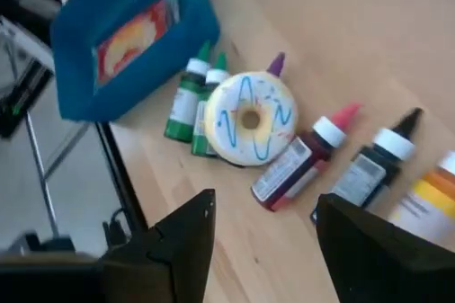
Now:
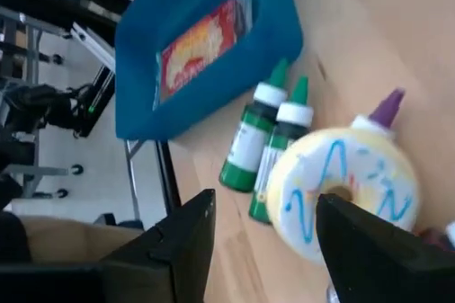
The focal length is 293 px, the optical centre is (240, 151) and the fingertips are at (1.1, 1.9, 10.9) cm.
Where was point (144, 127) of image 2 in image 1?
[87, 110]
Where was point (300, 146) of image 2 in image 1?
[223, 83]
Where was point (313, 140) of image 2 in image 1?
[231, 79]
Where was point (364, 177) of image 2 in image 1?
[263, 98]
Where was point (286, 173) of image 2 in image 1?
[216, 102]
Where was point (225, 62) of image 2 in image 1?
[159, 47]
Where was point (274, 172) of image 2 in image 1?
[207, 105]
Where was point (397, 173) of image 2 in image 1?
[281, 94]
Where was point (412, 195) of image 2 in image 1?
[292, 109]
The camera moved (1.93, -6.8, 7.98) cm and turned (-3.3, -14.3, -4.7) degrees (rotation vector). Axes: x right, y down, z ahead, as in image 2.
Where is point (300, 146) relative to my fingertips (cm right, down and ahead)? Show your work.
In image 1: (223, 83)
Lens distortion: small
Corrected for the turn = (223, 83) rotated by (3.3, 14.3, 4.7) degrees = (304, 65)
Shift in y = 65 - 146 = -81 px
Pixels from centre = 65 - 151 = -86 px
Depth = (focal length * move down - pixels from centre * move ahead) / shift = (293 * (-6.8) - (-86) * 7.98) / (-81) = (-1992.4 - (-686.28)) / (-81) = -1306.12 / (-81) = 16.1 cm
Right of the camera = (x - centre x) * depth / focal length = (300 - 240) * 16.1 / 293 = 3.3 cm
Down from the camera = (y - centre y) * depth / focal length = (146 - 151) * 16.1 / 293 = -0.3 cm
Offset = (right, down, depth) - fingertips = (3.3, -0.3, 16.1) - (1.1, 1.9, 10.9) = (2.2, -2.2, 5.2) cm
If I closed now, would that point be between the fingertips? no
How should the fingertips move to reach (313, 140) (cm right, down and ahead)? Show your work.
In image 1: (231, 79)
Lens distortion: small
Corrected for the turn = (231, 79) rotated by (3.3, 14.3, 4.7) degrees = (313, 61)
Shift in y = 61 - 140 = -79 px
Pixels from centre = 61 - 151 = -90 px
Depth = (focal length * move down - pixels from centre * move ahead) / shift = (293 * (-6.8) - (-90) * 7.98) / (-79) = (-1992.4 - (-718.2)) / (-79) = -1274.2 / (-79) = 16.1 cm
Right of the camera = (x - centre x) * depth / focal length = (313 - 240) * 16.1 / 293 = 4.0 cm
Down from the camera = (y - centre y) * depth / focal length = (140 - 151) * 16.1 / 293 = -0.6 cm
Offset = (right, down, depth) - fingertips = (4.0, -0.6, 16.1) - (1.1, 1.9, 10.9) = (2.9, -2.5, 5.2) cm
If I closed now, would that point be between the fingertips? no
